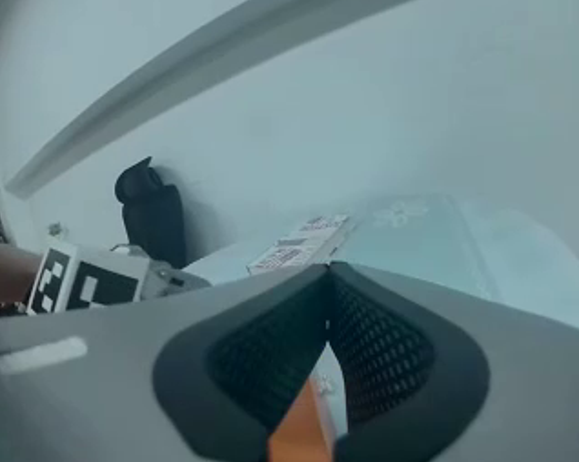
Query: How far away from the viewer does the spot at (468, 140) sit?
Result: 706 mm
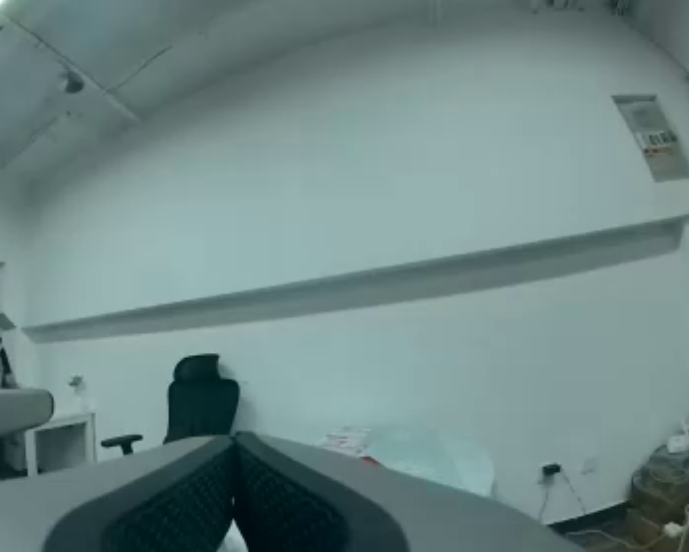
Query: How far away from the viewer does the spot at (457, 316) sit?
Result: 1503 mm
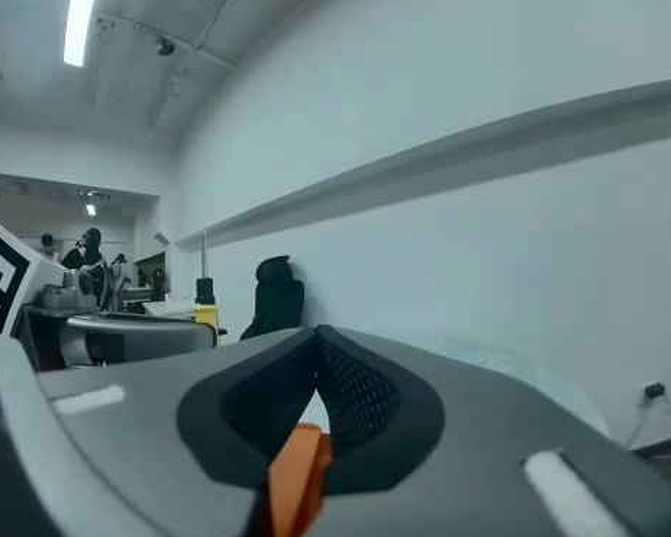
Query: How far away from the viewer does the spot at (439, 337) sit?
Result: 859 mm
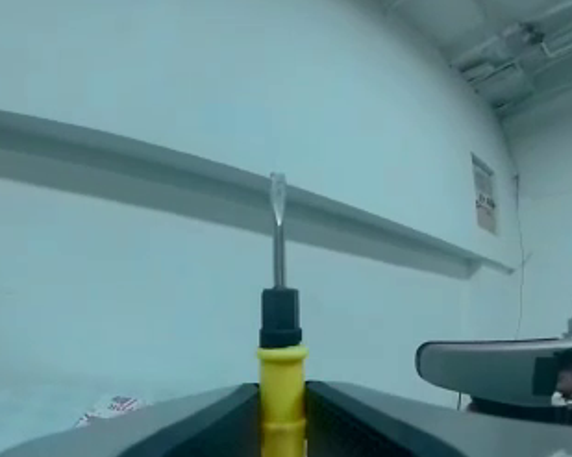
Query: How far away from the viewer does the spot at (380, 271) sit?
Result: 1343 mm
